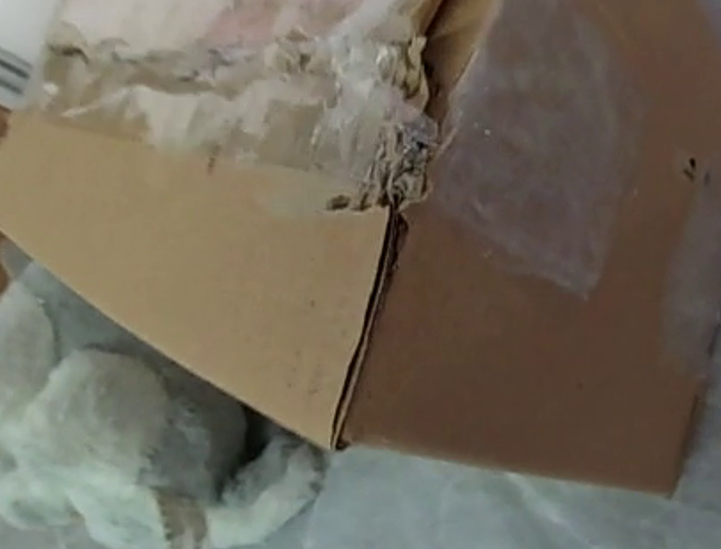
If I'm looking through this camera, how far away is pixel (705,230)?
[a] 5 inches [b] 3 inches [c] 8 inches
c
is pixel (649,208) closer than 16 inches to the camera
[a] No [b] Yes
b
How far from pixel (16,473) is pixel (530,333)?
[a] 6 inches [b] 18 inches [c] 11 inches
c
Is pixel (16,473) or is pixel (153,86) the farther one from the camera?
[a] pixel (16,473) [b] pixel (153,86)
a
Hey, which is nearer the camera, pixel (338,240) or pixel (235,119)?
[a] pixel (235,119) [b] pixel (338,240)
b
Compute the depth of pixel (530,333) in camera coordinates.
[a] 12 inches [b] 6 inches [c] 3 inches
b
